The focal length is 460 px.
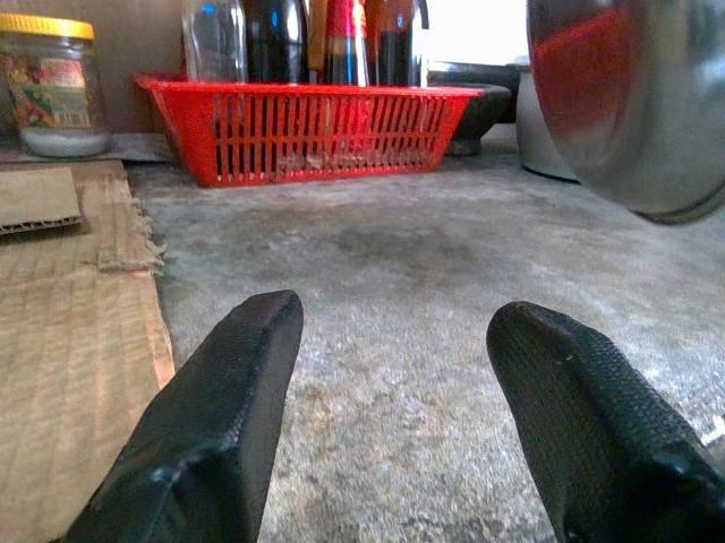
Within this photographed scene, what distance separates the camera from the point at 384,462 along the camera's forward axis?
0.126 meters

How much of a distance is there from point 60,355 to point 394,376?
113 millimetres

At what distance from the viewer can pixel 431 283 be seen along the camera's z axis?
0.233 meters

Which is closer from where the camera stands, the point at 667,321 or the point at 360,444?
the point at 360,444

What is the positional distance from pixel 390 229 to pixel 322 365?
160 millimetres

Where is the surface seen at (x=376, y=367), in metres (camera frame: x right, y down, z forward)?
(0.004, 0.035, 0.166)

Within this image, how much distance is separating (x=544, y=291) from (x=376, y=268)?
0.086m

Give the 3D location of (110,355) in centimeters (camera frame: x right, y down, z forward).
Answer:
(-8.5, 2.8, 15.4)

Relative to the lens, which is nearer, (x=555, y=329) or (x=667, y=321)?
(x=555, y=329)

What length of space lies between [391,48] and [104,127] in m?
0.289

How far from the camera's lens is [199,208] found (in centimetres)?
32.9

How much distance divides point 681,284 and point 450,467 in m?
0.197

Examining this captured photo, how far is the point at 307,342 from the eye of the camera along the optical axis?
0.584ft

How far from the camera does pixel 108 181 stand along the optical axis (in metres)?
0.356

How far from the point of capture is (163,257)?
248mm

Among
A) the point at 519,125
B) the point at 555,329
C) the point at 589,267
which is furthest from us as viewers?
the point at 519,125

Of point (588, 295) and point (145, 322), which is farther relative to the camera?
point (588, 295)

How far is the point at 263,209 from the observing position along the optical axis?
1.096 feet

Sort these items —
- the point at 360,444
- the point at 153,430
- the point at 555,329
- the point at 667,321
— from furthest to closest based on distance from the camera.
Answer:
the point at 667,321 → the point at 360,444 → the point at 555,329 → the point at 153,430

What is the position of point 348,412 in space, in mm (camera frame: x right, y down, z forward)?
(-5, 44, 143)

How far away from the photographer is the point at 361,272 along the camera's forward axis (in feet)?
0.795

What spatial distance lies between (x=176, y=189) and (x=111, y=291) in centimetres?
20.0

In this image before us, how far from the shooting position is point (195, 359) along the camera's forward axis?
0.071 meters
